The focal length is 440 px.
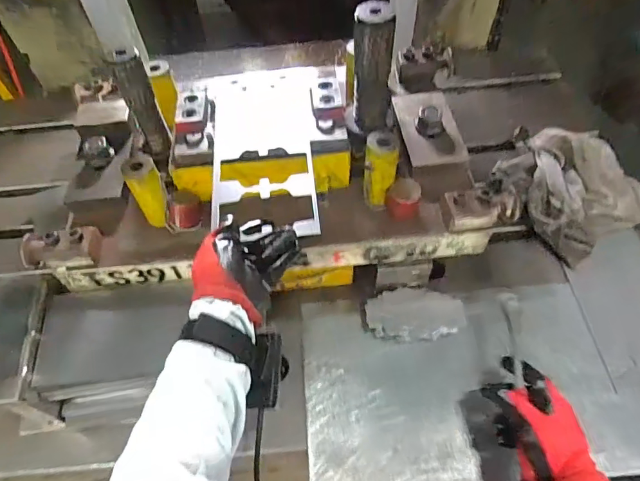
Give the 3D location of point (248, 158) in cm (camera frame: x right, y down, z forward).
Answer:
(-9.0, -10.2, 56.0)

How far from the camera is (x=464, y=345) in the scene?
0.621m

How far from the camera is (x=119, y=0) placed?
1.071m

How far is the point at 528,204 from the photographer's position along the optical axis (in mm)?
744

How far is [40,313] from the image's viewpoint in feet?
1.769

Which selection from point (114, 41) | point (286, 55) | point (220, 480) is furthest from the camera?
point (286, 55)

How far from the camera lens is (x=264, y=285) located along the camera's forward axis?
1.509ft

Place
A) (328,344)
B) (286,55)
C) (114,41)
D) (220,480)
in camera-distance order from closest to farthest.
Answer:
(220,480) < (328,344) < (114,41) < (286,55)

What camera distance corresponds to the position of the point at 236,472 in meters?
0.956

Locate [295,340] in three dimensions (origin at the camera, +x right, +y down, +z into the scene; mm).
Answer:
(-36, 147, 638)

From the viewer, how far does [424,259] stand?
2.001 ft

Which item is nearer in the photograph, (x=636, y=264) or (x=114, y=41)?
(x=636, y=264)

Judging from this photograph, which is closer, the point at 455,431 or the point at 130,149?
the point at 455,431

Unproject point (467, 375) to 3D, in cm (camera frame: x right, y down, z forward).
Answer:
(19.9, 18.4, 59.9)

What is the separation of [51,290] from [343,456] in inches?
17.03

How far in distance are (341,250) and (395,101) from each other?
0.905 feet

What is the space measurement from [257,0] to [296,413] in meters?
2.230

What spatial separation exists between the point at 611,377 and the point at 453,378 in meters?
0.210

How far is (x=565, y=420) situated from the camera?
0.463 meters

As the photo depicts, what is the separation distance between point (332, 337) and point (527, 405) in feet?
0.875

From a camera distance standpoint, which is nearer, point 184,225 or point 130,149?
point 184,225

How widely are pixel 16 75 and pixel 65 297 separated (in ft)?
2.924

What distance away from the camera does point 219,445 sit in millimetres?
321
